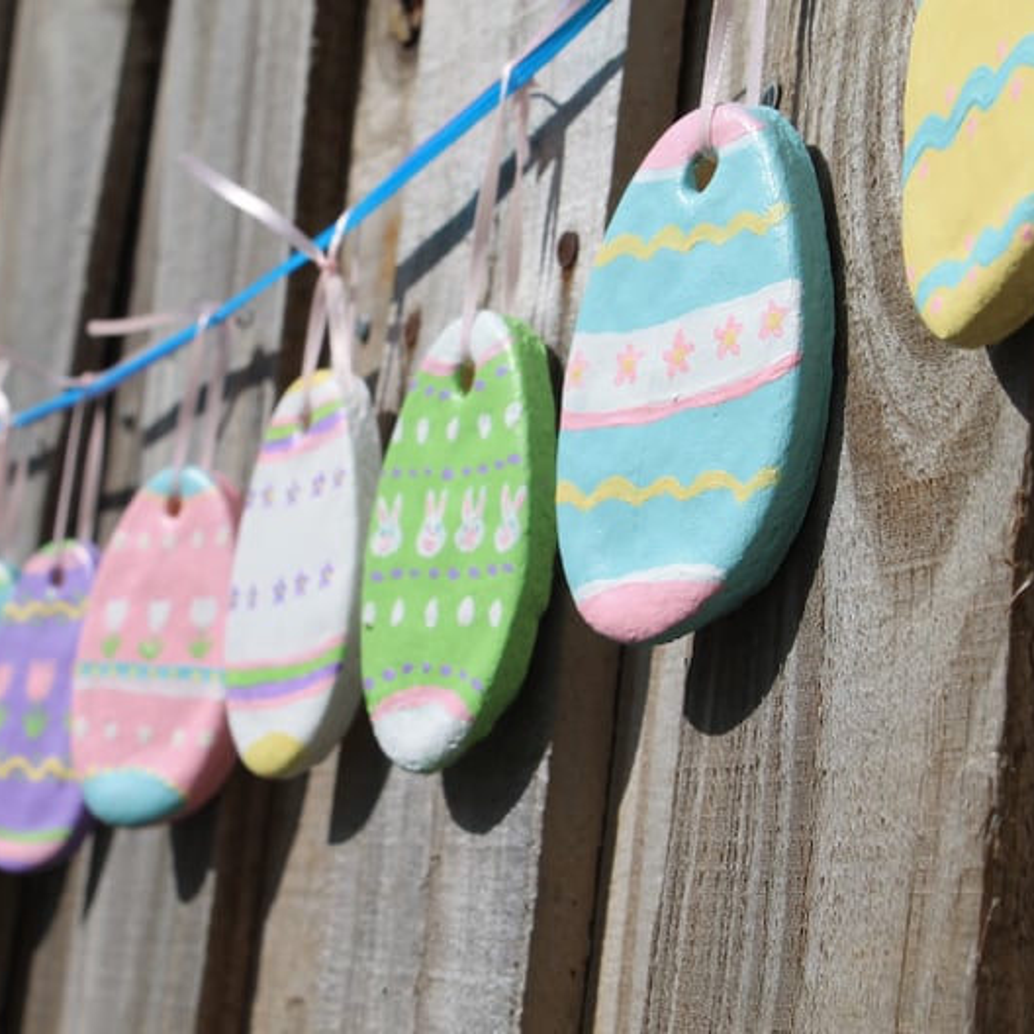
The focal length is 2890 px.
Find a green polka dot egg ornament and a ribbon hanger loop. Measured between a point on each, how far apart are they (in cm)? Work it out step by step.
Green polka dot egg ornament: pixel (459, 543), depth ≈ 53.5 cm
Ribbon hanger loop: pixel (490, 200), depth ≈ 56.2 cm
Gap in the image plane ≈ 6.7 cm
Depth gap = 56.2 − 53.5 = 2.7 cm
Total distance = √(gap in the image plane² + depth gap²) = √(6.7² + 2.7²) = 7.2 cm
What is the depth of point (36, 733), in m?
0.69
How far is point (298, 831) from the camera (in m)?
0.63
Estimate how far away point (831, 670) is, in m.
0.47
